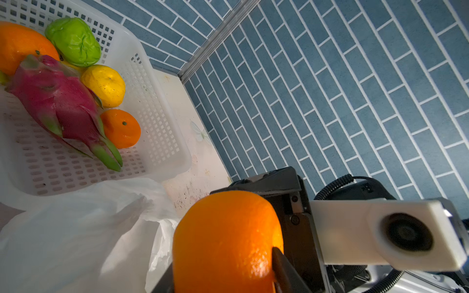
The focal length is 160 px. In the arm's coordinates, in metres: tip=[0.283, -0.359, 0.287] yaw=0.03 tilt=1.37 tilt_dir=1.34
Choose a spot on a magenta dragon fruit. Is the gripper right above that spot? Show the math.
Magenta dragon fruit: at (58, 101)
Going straight down, the gripper lands at: (226, 255)
Error right in the picture ≈ -0.141 m
Error up in the picture ≈ 0.188 m
Picture right, in the arm's axes = (cos(yaw), sin(yaw)) = (cos(0.03), sin(0.03)) = (1.000, 0.030)
Picture up, in the arm's axes = (-sin(yaw), cos(yaw)) = (-0.030, 1.000)
Move = error right · picture right + error up · picture up = -0.141 · (1.000, 0.030) + 0.188 · (-0.030, 1.000) = (-0.147, 0.184) m
Goal = tip + move = (0.283, -0.359) + (-0.147, 0.184) = (0.136, -0.175) m
Length of the move = √((-0.147)² + 0.184²) = 0.236 m
Lined up (within 0.02 m)? 0.236 ≥ 0.02, so no
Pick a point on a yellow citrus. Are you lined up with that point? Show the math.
Yellow citrus: at (105, 84)
Going straight down, the gripper lands at: (226, 255)
Error right in the picture ≈ -0.124 m
Error up in the picture ≈ 0.290 m
Picture right, in the arm's axes = (cos(yaw), sin(yaw)) = (cos(0.03), sin(0.03)) = (1.000, 0.030)
Picture up, in the arm's axes = (-sin(yaw), cos(yaw)) = (-0.030, 1.000)
Move = error right · picture right + error up · picture up = -0.124 · (1.000, 0.030) + 0.290 · (-0.030, 1.000) = (-0.133, 0.286) m
Goal = tip + move = (0.283, -0.359) + (-0.133, 0.286) = (0.150, -0.073) m
Length of the move = √((-0.133)² + 0.286²) = 0.315 m
Lined up (within 0.02 m)? 0.315 ≥ 0.02, so no
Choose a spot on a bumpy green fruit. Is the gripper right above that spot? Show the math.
Bumpy green fruit: at (73, 40)
Going straight down, the gripper lands at: (226, 255)
Error right in the picture ≈ -0.190 m
Error up in the picture ≈ 0.303 m
Picture right, in the arm's axes = (cos(yaw), sin(yaw)) = (cos(0.03), sin(0.03)) = (1.000, 0.030)
Picture up, in the arm's axes = (-sin(yaw), cos(yaw)) = (-0.030, 1.000)
Move = error right · picture right + error up · picture up = -0.190 · (1.000, 0.030) + 0.303 · (-0.030, 1.000) = (-0.199, 0.297) m
Goal = tip + move = (0.283, -0.359) + (-0.199, 0.297) = (0.084, -0.062) m
Length of the move = √((-0.199)² + 0.297²) = 0.358 m
Lined up (within 0.02 m)? 0.358 ≥ 0.02, so no
